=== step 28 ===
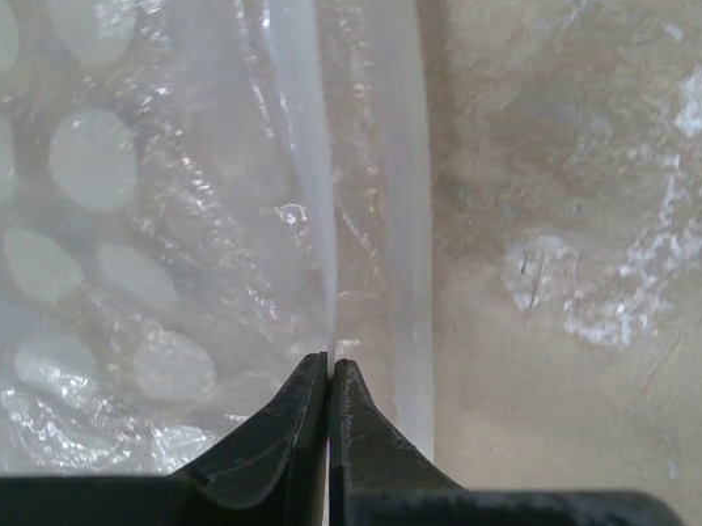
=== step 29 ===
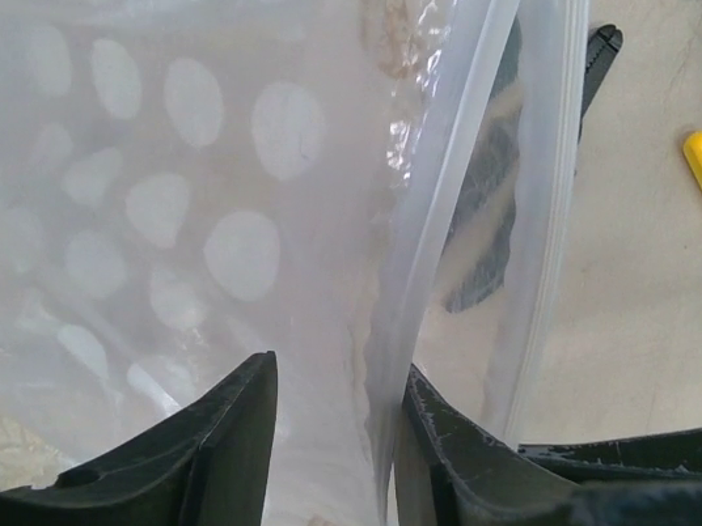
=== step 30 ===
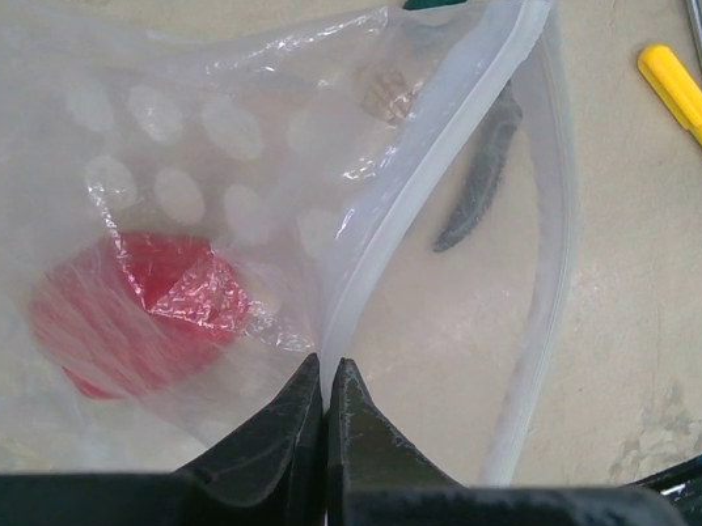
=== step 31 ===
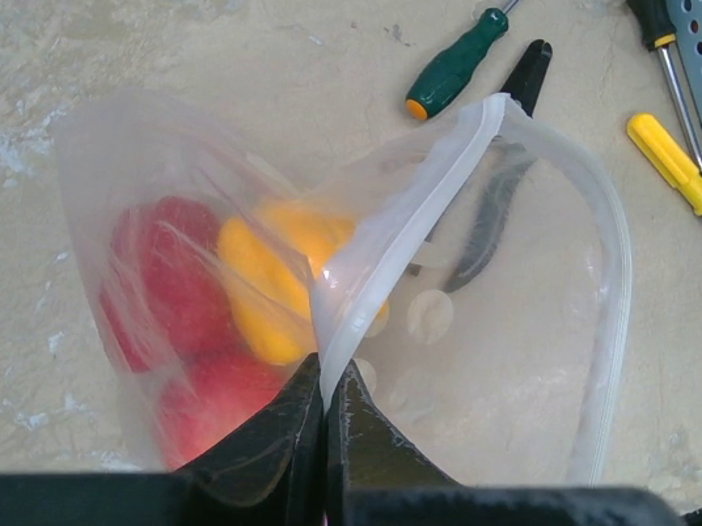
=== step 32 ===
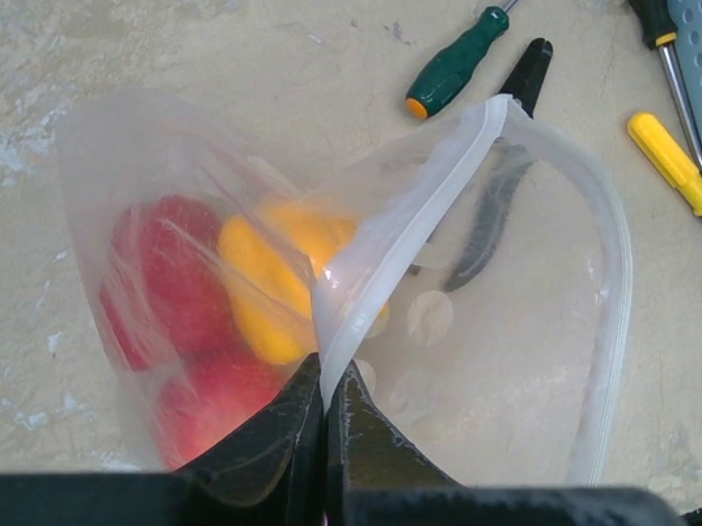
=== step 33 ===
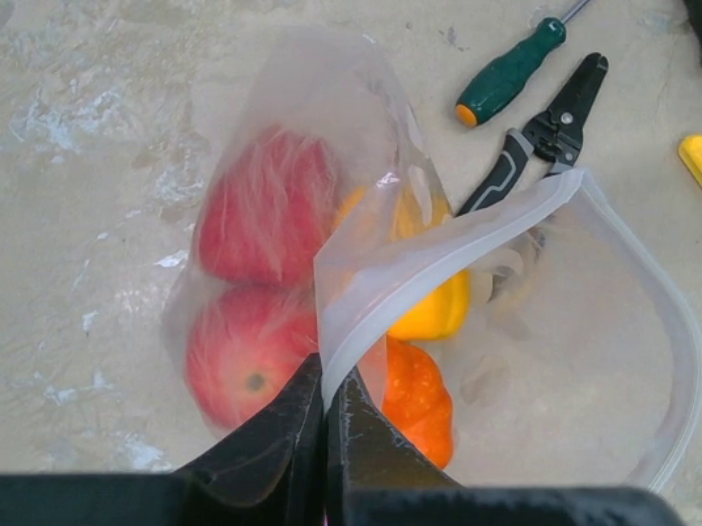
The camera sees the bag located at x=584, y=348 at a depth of 0.366 m.
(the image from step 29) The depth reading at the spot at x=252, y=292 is 0.306 m.
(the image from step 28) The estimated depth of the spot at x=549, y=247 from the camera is 0.152 m.
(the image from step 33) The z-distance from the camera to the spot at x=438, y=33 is 0.364 m.
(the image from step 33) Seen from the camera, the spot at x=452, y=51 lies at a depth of 0.364 m.
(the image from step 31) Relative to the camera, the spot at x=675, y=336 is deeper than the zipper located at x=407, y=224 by 0.247 m.
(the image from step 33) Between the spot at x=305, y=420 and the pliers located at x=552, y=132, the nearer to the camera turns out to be the spot at x=305, y=420.
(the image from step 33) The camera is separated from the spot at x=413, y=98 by 0.361 m.
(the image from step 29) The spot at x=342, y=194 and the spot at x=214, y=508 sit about 0.231 m from each other.
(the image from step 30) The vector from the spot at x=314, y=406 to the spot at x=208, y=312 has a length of 0.189 m.
